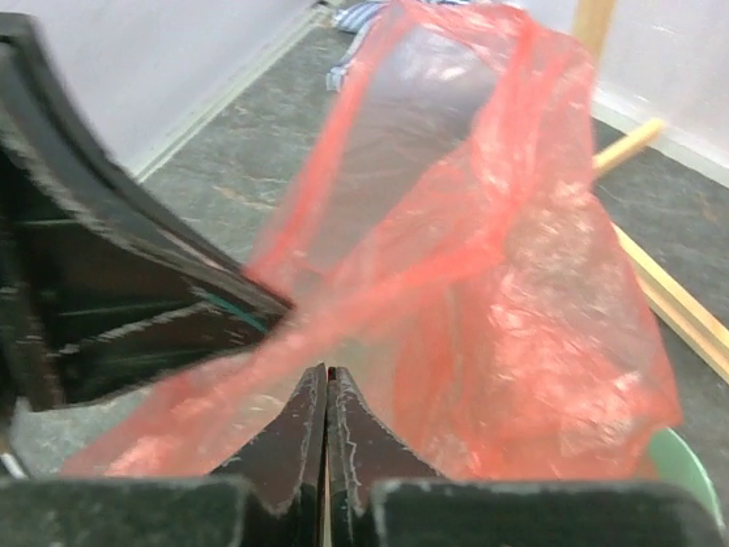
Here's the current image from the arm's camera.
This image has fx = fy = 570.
Input: Should you shift left or right to be lined up with the red trash bag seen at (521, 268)?
Output: Right.
Input: What is the remaining forward travel for the fingers to reach the red trash bag (cm)?
Output: Roughly 5.1 cm.
